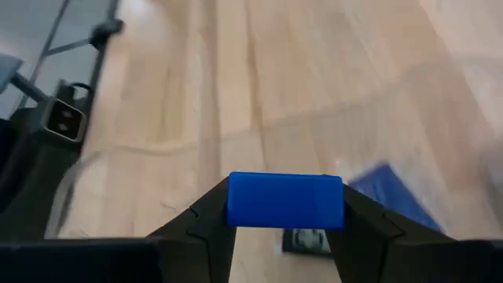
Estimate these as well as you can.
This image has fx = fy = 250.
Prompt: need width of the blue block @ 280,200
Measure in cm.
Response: 1.6 centimeters

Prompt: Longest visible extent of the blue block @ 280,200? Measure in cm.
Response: 3.3 centimeters

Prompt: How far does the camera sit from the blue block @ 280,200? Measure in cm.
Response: 7.4 centimeters

